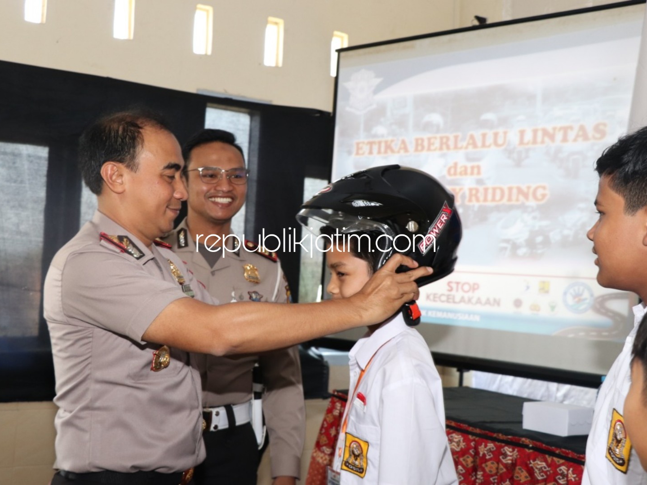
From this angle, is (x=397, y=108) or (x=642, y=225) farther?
(x=397, y=108)

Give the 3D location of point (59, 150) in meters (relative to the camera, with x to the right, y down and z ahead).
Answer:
(-1.30, -0.45, 3.29)

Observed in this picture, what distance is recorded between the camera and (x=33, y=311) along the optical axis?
3.23 m

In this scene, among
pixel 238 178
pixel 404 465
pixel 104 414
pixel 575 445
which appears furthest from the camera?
pixel 238 178

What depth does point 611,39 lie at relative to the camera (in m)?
2.94

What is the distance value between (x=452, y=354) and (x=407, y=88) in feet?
4.62

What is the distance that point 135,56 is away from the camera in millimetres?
3703

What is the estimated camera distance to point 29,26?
3376 mm

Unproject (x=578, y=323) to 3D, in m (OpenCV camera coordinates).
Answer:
(1.10, 0.35, 2.94)

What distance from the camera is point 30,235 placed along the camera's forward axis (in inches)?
127

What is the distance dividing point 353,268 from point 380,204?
0.19 m

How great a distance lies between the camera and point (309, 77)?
14.0 ft

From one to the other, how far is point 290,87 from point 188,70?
2.20 ft

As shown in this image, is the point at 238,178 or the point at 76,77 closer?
the point at 238,178

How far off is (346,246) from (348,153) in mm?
2200

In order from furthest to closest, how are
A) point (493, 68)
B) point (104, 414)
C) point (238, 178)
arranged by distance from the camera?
point (493, 68), point (238, 178), point (104, 414)

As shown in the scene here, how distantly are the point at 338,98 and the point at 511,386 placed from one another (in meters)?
1.97

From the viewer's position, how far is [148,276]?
1.69 meters

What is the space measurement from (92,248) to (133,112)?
1.50ft

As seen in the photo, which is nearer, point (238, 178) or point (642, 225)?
point (642, 225)

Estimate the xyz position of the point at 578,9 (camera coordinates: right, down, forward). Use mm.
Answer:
(1131, -1031, 3002)

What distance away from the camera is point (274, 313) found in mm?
1649

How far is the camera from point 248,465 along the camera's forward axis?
2.47 meters
